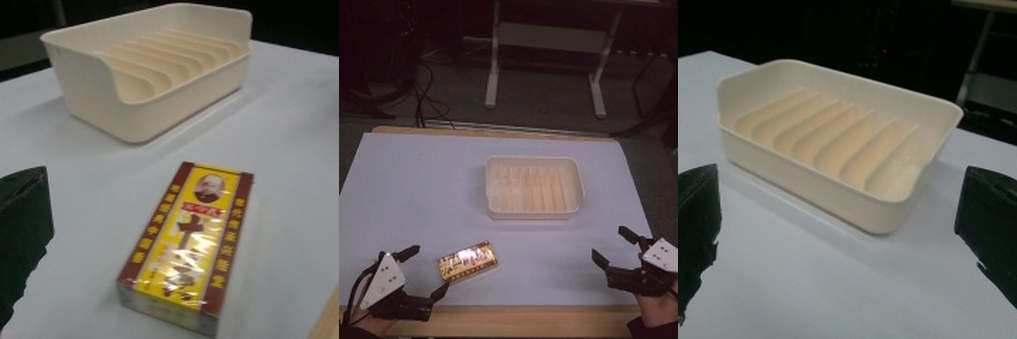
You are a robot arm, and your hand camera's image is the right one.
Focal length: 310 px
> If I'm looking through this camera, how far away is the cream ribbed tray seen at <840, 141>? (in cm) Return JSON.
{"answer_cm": 31.7}
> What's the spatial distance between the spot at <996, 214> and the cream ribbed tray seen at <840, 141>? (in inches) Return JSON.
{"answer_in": 9.6}
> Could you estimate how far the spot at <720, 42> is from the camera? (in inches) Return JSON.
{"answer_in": 57.3}
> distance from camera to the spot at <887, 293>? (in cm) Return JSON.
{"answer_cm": 24.4}
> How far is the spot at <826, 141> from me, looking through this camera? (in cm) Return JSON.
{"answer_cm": 32.8}
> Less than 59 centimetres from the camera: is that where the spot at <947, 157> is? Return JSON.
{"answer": true}
